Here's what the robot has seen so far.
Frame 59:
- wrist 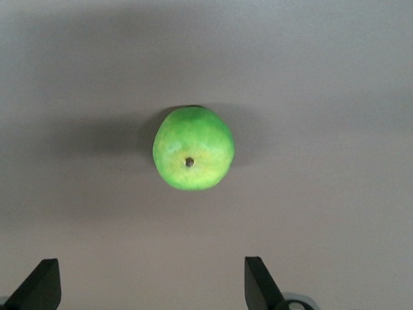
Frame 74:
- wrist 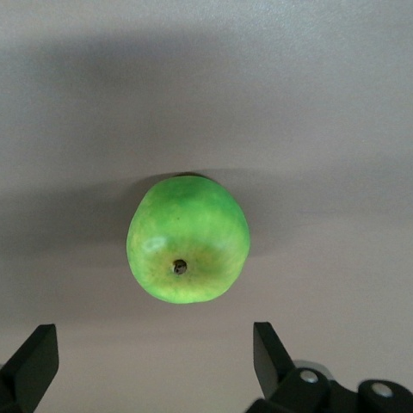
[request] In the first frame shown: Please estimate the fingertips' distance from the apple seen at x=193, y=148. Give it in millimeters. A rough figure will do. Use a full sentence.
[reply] The gap from the gripper tips to the apple seen at x=193, y=148 is around 137 millimeters.
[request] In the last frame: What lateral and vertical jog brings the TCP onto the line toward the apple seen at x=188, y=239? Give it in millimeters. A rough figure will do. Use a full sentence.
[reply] The gripper is lined up with the apple seen at x=188, y=239 once it moves 17 millimeters to the right and 38 millimeters up.
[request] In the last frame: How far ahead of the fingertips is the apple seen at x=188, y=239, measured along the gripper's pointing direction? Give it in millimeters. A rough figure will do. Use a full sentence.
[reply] The forward distance from the fingertips along the gripper's axis to the apple seen at x=188, y=239 is 32 millimeters.
